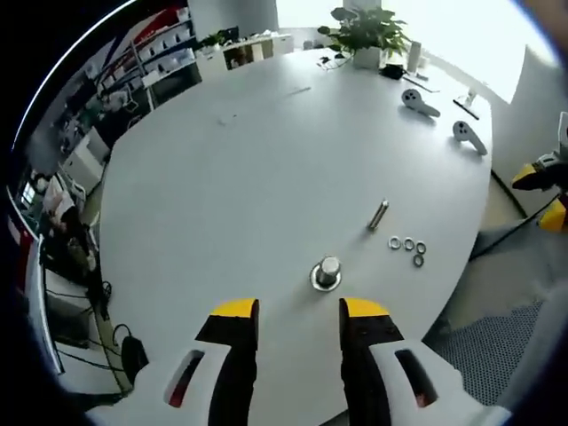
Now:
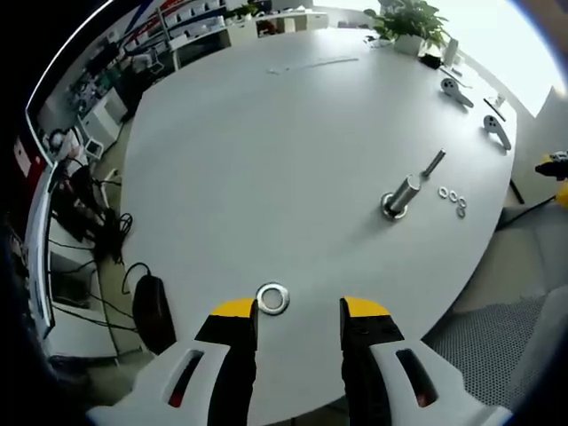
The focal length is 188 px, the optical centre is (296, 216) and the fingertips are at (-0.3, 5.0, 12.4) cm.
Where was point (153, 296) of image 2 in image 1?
[136, 354]
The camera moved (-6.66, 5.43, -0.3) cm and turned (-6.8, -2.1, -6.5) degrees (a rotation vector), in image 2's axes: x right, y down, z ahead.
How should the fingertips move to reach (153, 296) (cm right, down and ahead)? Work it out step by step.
Match in image 1: (136, 354)
Lens distortion: too large to triangulate
Depth by eye ≈ 16.8 cm
Right of the camera ≈ -17.7 cm
Down from the camera ≈ 10.0 cm
From the fingertips = (right, down, depth) - fingertips = (-17.7, 10.0, 16.8) - (-0.3, 5.0, 12.4) = (-17.4, 5.0, 4.4) cm
Would closing now pinch that exact spot? no
